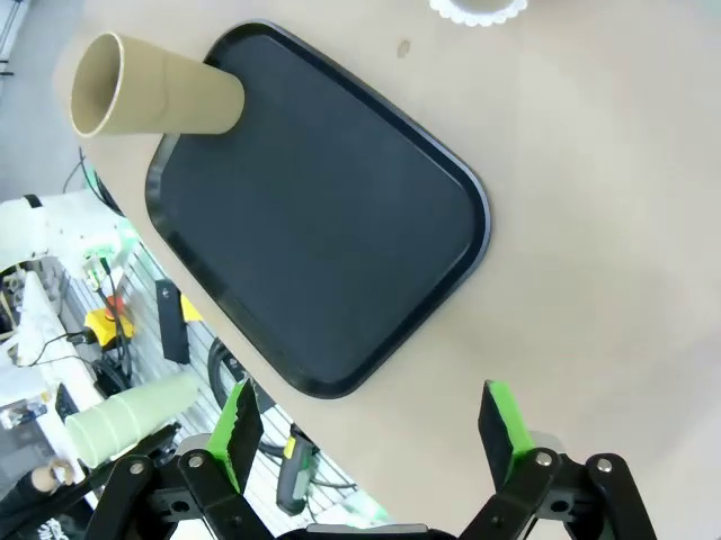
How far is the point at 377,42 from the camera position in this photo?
0.30 metres

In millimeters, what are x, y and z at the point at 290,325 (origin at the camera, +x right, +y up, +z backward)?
(-71, -40, -395)

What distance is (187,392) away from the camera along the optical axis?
669 millimetres

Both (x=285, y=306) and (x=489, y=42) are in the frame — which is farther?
(x=285, y=306)

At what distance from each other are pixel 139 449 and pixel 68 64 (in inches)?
26.03

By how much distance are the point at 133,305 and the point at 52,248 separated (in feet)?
0.68

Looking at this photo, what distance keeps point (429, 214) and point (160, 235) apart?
30.6cm

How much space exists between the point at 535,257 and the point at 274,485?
608mm

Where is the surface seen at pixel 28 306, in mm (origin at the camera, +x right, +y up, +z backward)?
(-908, -59, -849)

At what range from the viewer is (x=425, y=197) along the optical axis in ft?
1.03

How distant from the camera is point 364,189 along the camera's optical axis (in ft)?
1.10

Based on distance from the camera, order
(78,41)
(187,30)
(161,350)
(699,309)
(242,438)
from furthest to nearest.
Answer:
(161,350) → (78,41) → (187,30) → (699,309) → (242,438)

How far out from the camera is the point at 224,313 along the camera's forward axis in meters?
0.43

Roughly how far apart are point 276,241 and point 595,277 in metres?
0.28

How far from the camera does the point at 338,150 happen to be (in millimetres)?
337

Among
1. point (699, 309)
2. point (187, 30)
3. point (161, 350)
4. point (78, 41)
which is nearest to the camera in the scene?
point (699, 309)

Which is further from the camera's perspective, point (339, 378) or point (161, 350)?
point (161, 350)

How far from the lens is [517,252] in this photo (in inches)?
11.82

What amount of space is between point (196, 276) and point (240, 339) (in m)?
0.08

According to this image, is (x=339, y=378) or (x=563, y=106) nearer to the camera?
(x=563, y=106)

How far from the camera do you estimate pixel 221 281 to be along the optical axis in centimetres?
42.1

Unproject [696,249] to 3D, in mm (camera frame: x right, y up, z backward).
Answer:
(257, 27, -240)

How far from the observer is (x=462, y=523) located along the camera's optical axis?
0.37m
